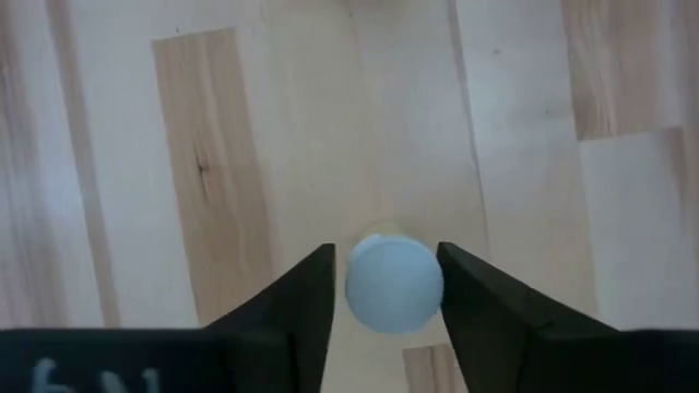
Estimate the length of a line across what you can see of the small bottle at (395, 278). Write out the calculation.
Physical size: about 2.6 cm
Edges: (356, 318), (427, 247)
Size in pixels = sqrt((427 - 356)^2 + (318 - 247)^2) = 100 px
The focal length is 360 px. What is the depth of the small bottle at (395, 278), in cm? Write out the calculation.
Distance = focal length * physical size / size in pixels = 360 * 2.6 / 100 = 9.4 cm
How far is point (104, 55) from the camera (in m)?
0.156
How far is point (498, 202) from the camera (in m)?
0.152
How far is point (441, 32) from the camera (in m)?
0.150
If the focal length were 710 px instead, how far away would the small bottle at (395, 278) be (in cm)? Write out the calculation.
Distance = focal length * physical size / size in pixels = 710 * 2.6 / 100 = 18.5 cm
